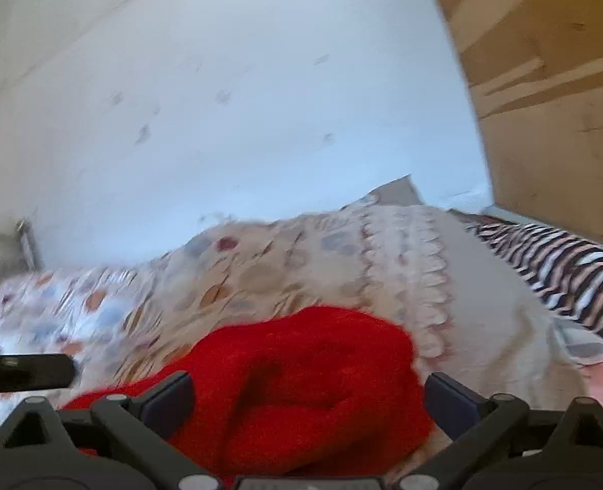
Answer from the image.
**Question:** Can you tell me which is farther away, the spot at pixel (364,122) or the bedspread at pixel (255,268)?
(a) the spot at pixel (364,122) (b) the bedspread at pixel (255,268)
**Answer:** a

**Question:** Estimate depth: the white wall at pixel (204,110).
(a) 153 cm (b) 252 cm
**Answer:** a

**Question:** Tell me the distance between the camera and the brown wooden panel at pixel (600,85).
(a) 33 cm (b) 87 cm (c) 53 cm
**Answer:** c

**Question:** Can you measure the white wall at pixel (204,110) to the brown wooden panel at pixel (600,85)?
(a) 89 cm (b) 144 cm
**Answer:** b

